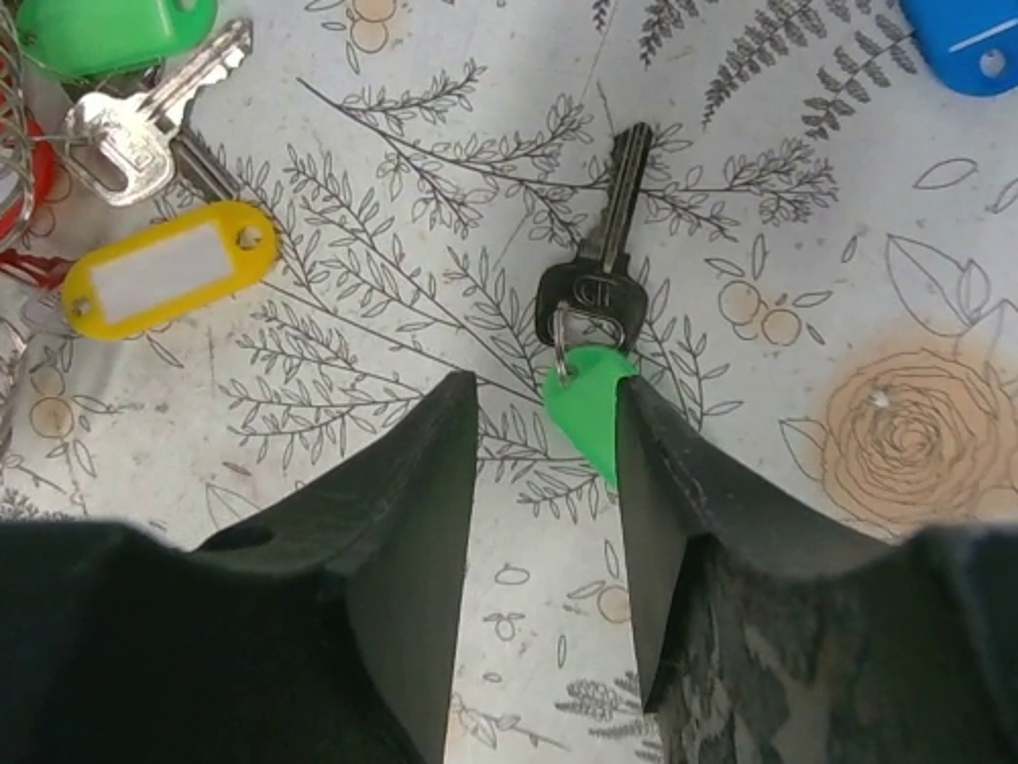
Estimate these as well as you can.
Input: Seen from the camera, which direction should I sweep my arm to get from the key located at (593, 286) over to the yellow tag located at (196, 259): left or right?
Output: left
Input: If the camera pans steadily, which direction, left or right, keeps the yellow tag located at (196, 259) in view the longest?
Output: left
